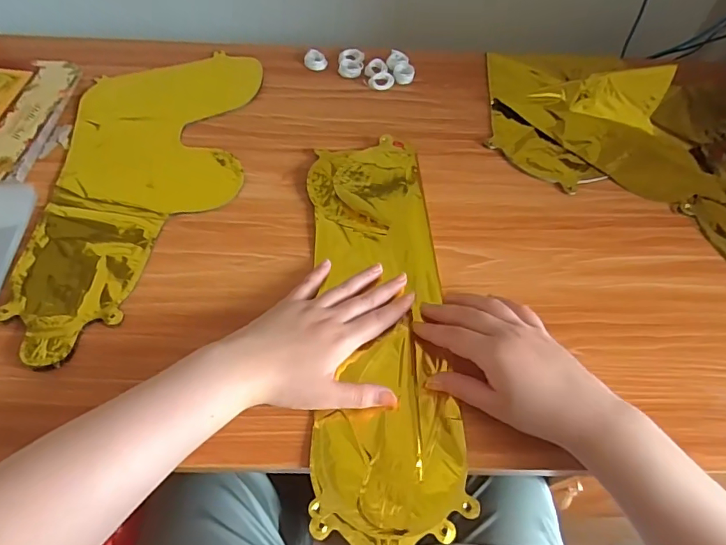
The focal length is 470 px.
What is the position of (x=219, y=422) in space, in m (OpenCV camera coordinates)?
(-0.104, 0.108, 0.338)

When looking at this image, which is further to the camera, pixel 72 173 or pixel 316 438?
pixel 72 173

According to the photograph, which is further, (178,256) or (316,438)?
(178,256)

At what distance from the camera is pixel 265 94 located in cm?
59.9

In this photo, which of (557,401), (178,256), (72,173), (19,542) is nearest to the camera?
(19,542)

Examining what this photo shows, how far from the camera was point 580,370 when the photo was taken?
349mm

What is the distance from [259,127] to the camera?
56.3 centimetres

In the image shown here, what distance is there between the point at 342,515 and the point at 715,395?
330mm

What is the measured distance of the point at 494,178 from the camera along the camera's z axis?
0.530m

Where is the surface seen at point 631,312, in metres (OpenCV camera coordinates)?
(0.256, 0.038, 0.447)

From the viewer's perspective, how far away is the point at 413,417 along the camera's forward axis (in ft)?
1.248

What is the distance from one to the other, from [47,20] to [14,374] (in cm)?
76.0

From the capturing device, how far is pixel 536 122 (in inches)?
22.80

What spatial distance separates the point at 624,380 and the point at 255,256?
357 mm

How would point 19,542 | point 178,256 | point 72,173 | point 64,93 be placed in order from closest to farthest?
1. point 19,542
2. point 178,256
3. point 72,173
4. point 64,93

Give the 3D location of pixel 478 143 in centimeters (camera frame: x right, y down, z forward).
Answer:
(13.8, -15.3, 56.0)

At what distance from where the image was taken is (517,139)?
1.843ft

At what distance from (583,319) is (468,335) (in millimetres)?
139

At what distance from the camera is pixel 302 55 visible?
2.103ft

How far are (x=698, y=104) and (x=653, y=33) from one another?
1.324 ft

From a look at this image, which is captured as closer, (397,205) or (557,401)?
(557,401)

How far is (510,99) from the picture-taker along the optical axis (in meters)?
0.603

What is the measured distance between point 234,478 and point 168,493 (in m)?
0.077
